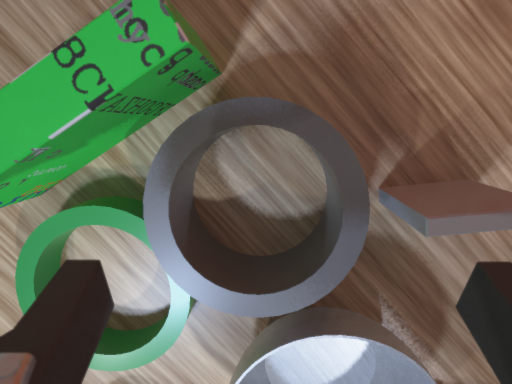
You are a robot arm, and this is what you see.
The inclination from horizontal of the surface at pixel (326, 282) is 0°.
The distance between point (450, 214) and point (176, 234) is 114 mm.
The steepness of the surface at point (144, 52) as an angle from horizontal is 0°.
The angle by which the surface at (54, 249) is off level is 90°.
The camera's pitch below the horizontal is 79°.
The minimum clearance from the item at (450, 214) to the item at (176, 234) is 17 mm.
